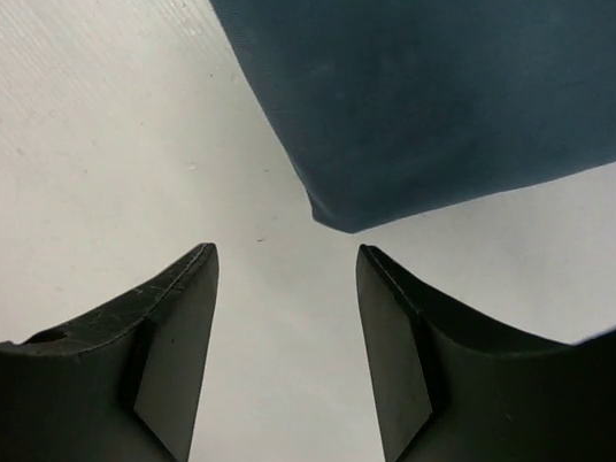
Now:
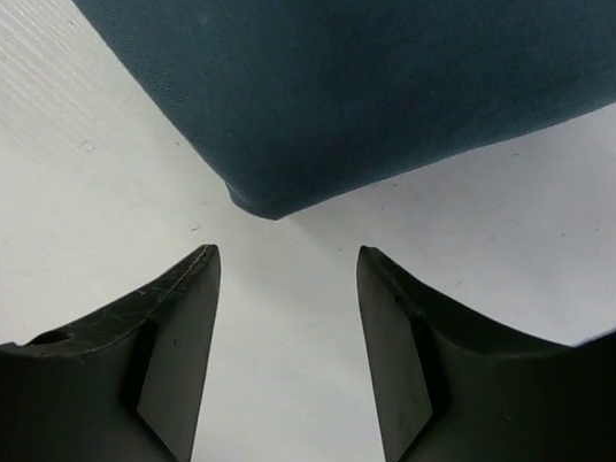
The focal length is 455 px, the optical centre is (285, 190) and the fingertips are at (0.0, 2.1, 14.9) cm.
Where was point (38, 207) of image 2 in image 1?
[133, 213]
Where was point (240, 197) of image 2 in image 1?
[326, 213]
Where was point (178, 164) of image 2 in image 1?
[261, 186]
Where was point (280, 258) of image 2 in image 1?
[328, 268]
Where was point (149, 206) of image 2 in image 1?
[228, 219]
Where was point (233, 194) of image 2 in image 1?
[317, 211]
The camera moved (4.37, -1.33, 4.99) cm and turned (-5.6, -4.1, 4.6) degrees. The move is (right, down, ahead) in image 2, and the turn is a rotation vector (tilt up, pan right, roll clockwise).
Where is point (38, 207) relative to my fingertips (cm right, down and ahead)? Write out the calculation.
Same point in image 1: (133, 213)
Lens distortion: small
With the camera's turn undone = (133, 213) rotated by (5.6, 4.1, -4.6) degrees = (169, 179)
Disparity in x = 169 - 38 = 131 px
Pixels from centre = 169 - 285 = -116 px
Depth = (focal length * move right - pixels from centre * move ahead) / disparity = (455 * 4.37 - (-116) * 4.99) / 131 = (1988.35 - (-578.84)) / 131 = 2567.19 / 131 = 19.6 cm
Right of the camera ≈ -10.8 cm
Down from the camera ≈ 0.8 cm
Offset = (right, down, depth) - fingertips = (-10.8, 0.8, 19.6) - (0.0, 2.1, 14.9) = (-10.8, -1.3, 4.7) cm
Would the fingertips close on that exact spot? no
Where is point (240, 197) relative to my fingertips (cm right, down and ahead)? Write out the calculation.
Same point in image 1: (326, 213)
Lens distortion: small
With the camera's turn undone = (326, 213) rotated by (5.6, 4.1, -4.6) degrees = (359, 164)
Disparity in x = 359 - 240 = 119 px
Pixels from centre = 359 - 285 = 74 px
Depth = (focal length * move right - pixels from centre * move ahead) / disparity = (455 * 4.37 - 74 * 4.99) / 119 = (1988.35 - 369.26) / 119 = 1619.09 / 119 = 13.6 cm
Right of the camera = (x - centre x) * depth / focal length = (240 - 285) * 13.6 / 455 = -1.3 cm
Down from the camera = (y - centre y) * depth / focal length = (197 - 190) * 13.6 / 455 = 0.2 cm
Offset = (right, down, depth) - fingertips = (-1.3, 0.2, 13.6) - (0.0, 2.1, 14.9) = (-1.3, -1.9, -1.3) cm
Would the fingertips close on that exact spot? no
